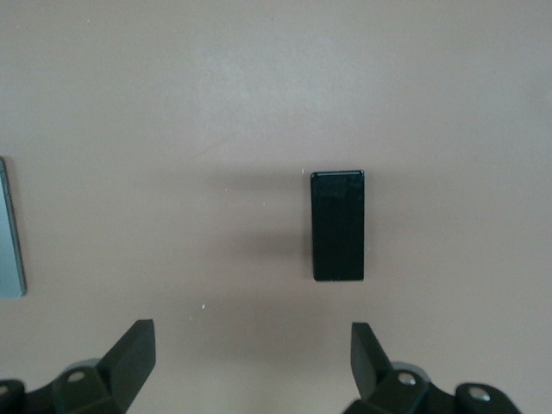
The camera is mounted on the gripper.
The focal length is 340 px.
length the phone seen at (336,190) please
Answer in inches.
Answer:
6.1
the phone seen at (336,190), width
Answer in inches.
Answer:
2.7
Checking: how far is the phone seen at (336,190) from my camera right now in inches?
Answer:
17.6
